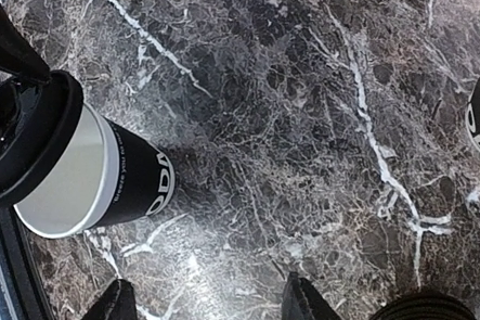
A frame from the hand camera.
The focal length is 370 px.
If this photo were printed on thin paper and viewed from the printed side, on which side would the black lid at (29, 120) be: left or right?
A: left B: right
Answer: A
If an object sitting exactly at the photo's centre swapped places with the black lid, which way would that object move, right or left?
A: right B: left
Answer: B
